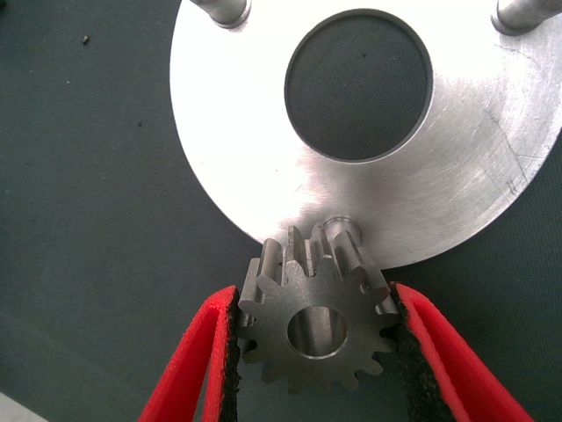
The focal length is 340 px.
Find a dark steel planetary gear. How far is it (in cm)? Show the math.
Location: (314, 330)
Edges: (239, 322), (389, 297)
Size in pixels = sqrt((389 - 239)**2 + (322 - 297)**2) = 152 px
True size ~ 3.8 cm
Distance = focal length * true size / size in pixels = 340 * 3.8 / 152 = 8.5 cm
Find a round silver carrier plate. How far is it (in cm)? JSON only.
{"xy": [254, 158], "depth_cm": 13.2}
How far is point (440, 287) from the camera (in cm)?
14.0
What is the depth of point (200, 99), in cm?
12.9
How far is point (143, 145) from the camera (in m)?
0.143
